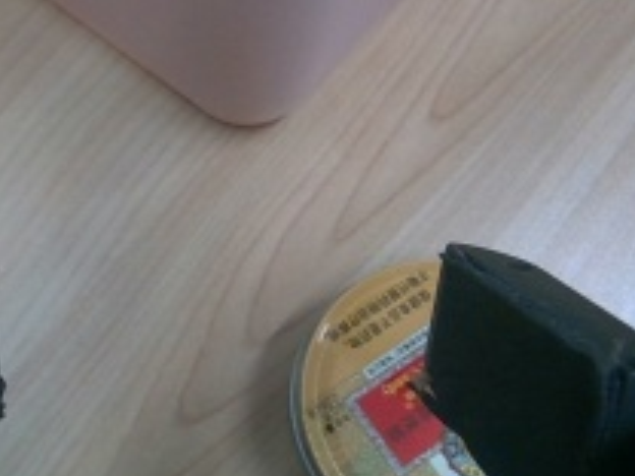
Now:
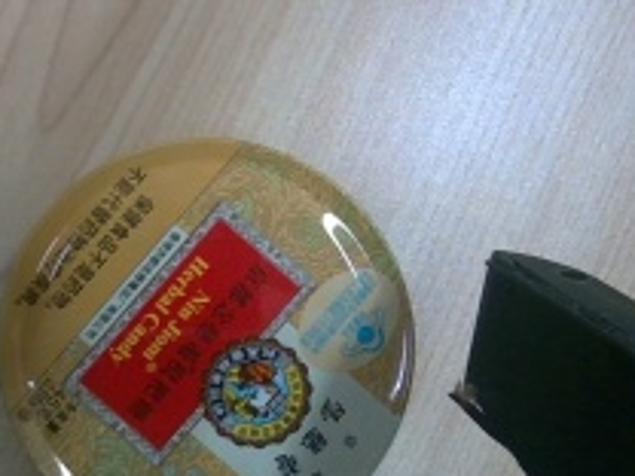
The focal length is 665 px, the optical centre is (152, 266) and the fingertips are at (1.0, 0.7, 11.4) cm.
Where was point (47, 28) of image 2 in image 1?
[351, 176]
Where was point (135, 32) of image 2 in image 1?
[414, 192]
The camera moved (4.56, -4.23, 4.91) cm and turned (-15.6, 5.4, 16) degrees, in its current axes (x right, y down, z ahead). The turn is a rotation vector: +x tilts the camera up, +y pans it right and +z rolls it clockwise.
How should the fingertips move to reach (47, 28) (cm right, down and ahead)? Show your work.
In image 1: (351, 176)
Lens distortion: small
Without the rotation = (351, 176) rotated by (15.6, -5.4, -16) degrees = (239, -62)
Disparity in x = 239 - 47 = 192 px
Pixels from centre = 239 - 152 = 87 px
Depth = (focal length × move right - pixels from centre × move ahead) / disparity = (665 × 4.56 - 87 × 4.91) / 192 = (3032.4 - 427.17) / 192 = 2605.23 / 192 = 13.6 cm
Right of the camera = (x - centre x) × depth / focal length = (47 - 152) × 13.6 / 665 = -2.1 cm
Down from the camera = (y - centre y) × depth / focal length = (28 - 266) × 13.6 / 665 = -4.9 cm
From the fingertips = (right, down, depth) - fingertips = (-2.1, -4.9, 13.6) - (1.0, 0.7, 11.4) = (-3.1, -5.6, 2.2) cm
Between the fingers? no
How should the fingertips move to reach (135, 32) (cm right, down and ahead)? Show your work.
In image 1: (414, 192)
Lens distortion: small
Without the rotation = (414, 192) rotated by (15.6, -5.4, -16) degrees = (305, -61)
Disparity in x = 305 - 135 = 170 px
Pixels from centre = 305 - 152 = 153 px
Depth = (focal length × move right - pixels from centre × move ahead) / disparity = (665 × 4.56 - 153 × 4.91) / 170 = (3032.4 - 751.23) / 170 = 2281.17 / 170 = 13.4 cm
Right of the camera = (x - centre x) × depth / focal length = (135 - 152) × 13.4 / 665 = -0.3 cm
Down from the camera = (y - centre y) × depth / focal length = (32 - 266) × 13.4 / 665 = -4.7 cm
From the fingertips = (right, down, depth) - fingertips = (-0.3, -4.7, 13.4) - (1.0, 0.7, 11.4) = (-1.3, -5.4, 2.0) cm
Between the fingers? no
